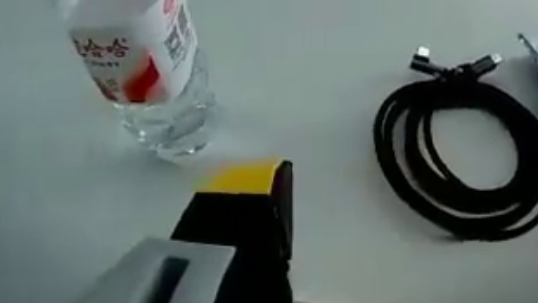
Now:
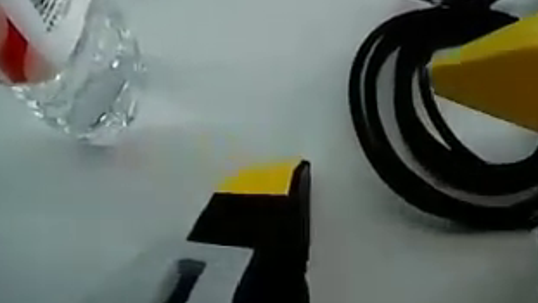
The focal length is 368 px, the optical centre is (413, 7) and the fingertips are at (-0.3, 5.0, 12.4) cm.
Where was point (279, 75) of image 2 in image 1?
[317, 124]
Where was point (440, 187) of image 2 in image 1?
[443, 208]
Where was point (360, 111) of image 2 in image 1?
[383, 153]
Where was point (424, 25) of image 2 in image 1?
[427, 92]
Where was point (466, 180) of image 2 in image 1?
[459, 203]
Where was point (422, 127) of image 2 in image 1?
[426, 164]
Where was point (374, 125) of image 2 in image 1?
[389, 160]
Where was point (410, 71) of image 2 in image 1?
[416, 125]
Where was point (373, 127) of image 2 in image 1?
[388, 162]
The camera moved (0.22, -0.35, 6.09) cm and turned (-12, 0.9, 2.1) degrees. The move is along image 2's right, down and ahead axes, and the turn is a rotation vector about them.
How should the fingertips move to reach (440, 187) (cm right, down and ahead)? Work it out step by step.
Same point in image 1: (443, 208)
Lens distortion: too large to triangulate
Estimated depth ≈ 13.4 cm
Right of the camera ≈ 1.1 cm
Down from the camera ≈ 7.2 cm
From the fingertips = (right, down, depth) - fingertips = (1.1, 7.2, 13.4) - (-0.3, 5.0, 12.4) = (1.4, 2.2, 1.0) cm
Would the fingertips close on that exact spot? no
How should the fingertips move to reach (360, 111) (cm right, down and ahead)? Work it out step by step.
Same point in image 1: (383, 153)
Lens distortion: too large to triangulate
Estimated depth ≈ 14.3 cm
Right of the camera ≈ -2.1 cm
Down from the camera ≈ 4.2 cm
From the fingertips = (right, down, depth) - fingertips = (-2.1, 4.2, 14.3) - (-0.3, 5.0, 12.4) = (-1.8, -0.8, 1.9) cm
Would the fingertips close on that exact spot? no
